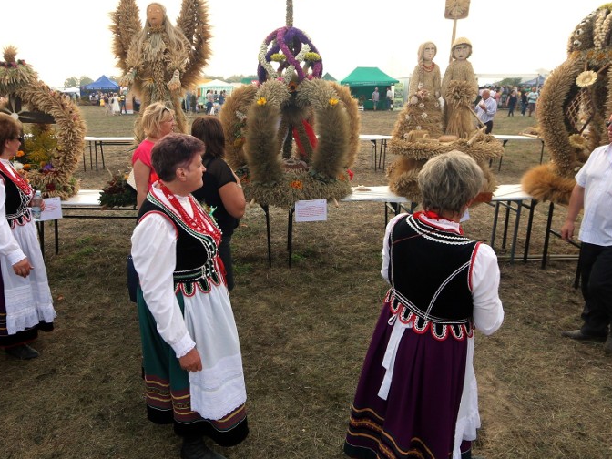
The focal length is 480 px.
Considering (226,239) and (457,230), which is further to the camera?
(226,239)

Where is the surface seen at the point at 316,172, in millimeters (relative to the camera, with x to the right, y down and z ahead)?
(106, -583, 4879)

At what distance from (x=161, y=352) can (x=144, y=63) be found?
429 cm

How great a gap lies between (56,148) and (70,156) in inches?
7.7

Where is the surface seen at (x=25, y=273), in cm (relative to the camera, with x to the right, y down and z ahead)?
(-175, 28, 295)

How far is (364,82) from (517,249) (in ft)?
84.6

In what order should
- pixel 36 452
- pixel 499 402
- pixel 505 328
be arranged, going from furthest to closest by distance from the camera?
pixel 505 328 > pixel 499 402 > pixel 36 452

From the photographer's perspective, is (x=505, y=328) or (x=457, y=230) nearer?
(x=457, y=230)

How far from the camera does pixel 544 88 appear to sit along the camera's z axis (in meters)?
4.73

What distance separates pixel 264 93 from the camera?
14.8 feet

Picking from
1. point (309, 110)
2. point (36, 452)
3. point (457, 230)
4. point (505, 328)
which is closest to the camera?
point (457, 230)

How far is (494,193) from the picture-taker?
526cm

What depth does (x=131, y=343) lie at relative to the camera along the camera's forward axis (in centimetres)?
379

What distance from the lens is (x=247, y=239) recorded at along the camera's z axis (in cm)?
621

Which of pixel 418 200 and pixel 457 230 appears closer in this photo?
pixel 457 230

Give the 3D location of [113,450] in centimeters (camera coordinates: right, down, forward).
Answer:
(-108, 124, 268)

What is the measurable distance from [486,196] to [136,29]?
14.9 ft

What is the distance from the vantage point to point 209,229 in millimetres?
2113

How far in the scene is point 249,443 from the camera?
2.72 m

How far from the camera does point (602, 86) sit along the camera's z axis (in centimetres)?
444

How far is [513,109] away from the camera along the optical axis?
25.8 meters

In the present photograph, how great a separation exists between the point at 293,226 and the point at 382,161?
5.65m

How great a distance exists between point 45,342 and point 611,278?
168 inches
